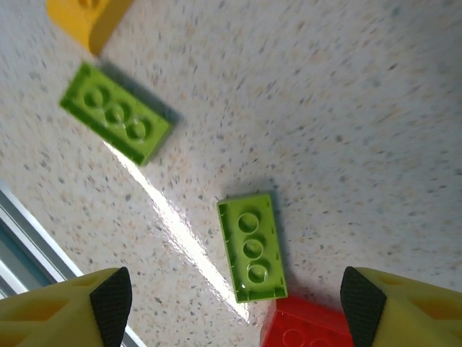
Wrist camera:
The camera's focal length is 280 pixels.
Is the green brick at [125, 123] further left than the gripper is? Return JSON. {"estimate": true}
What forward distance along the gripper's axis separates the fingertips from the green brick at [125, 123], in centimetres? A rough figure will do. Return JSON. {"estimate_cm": 10}
